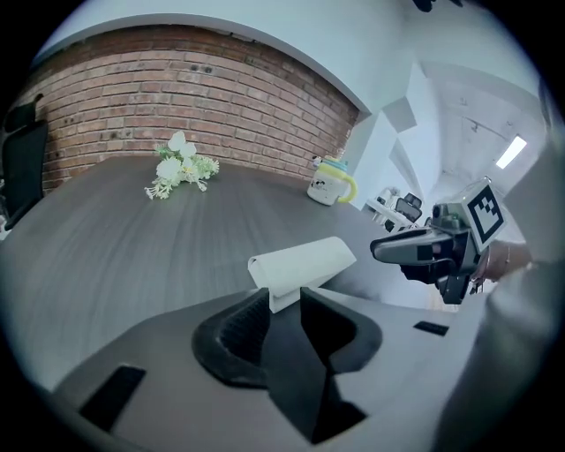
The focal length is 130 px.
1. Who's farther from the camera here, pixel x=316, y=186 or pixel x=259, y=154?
pixel x=259, y=154
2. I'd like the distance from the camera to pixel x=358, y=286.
189 millimeters
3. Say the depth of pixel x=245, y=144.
670 millimeters
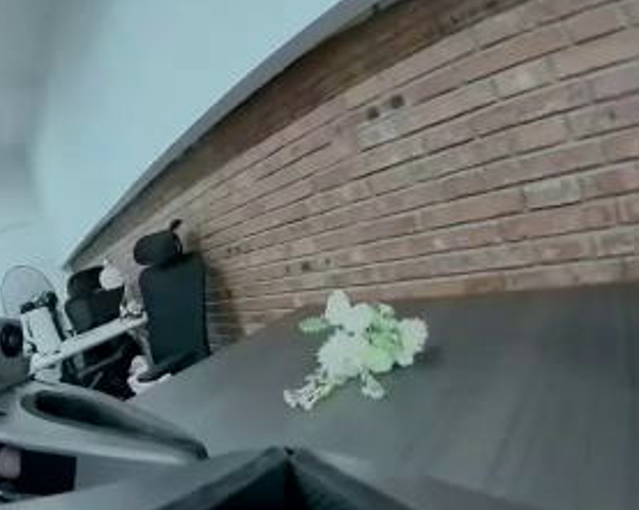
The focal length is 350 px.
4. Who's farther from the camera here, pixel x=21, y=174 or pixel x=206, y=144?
pixel x=21, y=174
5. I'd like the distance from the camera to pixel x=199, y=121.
1097 millimeters
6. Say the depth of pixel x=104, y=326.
1873 millimeters
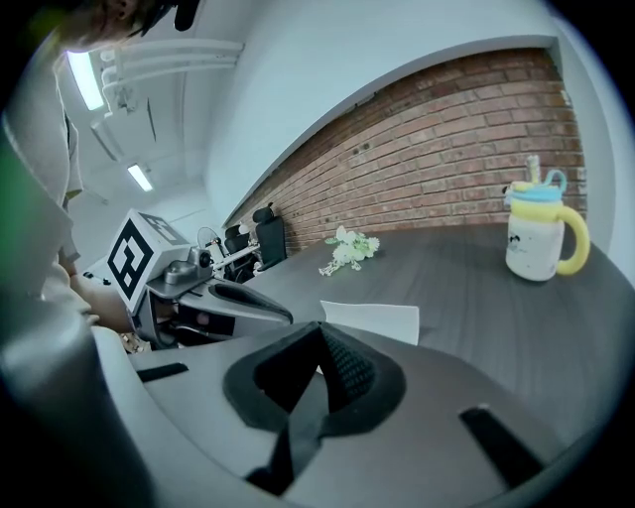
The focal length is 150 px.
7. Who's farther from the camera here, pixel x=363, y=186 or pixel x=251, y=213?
pixel x=251, y=213
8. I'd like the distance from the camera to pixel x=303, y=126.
734 millimeters
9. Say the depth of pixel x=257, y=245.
1915 millimeters
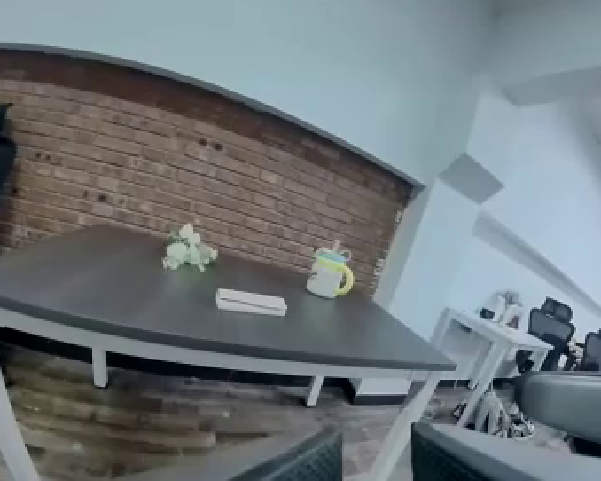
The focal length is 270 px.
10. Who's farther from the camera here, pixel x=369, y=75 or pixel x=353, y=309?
pixel x=369, y=75
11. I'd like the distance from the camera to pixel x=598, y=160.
1943 millimeters
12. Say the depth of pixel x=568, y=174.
1807 millimeters
